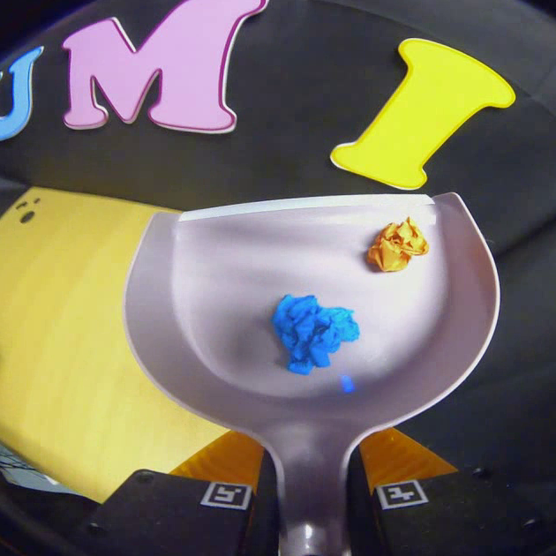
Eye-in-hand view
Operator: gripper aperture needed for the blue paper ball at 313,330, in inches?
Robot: 1.7 in.
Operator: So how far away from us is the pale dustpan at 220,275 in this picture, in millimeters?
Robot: 165 mm.
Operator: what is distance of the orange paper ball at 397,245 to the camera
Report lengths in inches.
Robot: 6.2 in.
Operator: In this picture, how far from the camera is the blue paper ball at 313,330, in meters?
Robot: 0.147 m.
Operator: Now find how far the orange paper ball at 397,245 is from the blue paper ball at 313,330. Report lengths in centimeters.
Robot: 7.4 cm.
